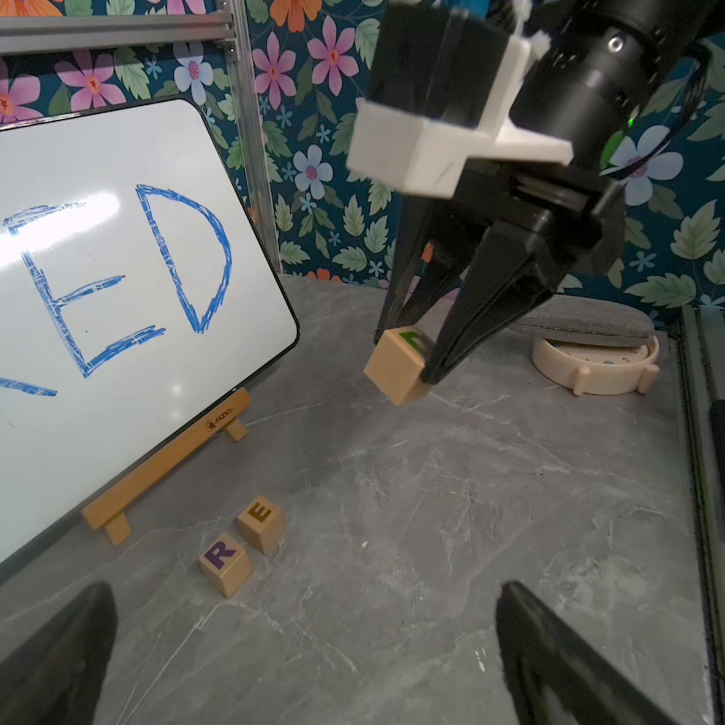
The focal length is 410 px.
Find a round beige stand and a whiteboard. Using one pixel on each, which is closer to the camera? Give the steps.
Round beige stand: at (602, 371), depth ≈ 47.3 cm
Whiteboard: at (15, 294), depth ≈ 34.7 cm
Depths: 34.7 < 47.3
Closer: whiteboard
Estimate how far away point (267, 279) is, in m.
0.533
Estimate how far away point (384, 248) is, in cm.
78.1
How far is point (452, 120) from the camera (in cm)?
13.3
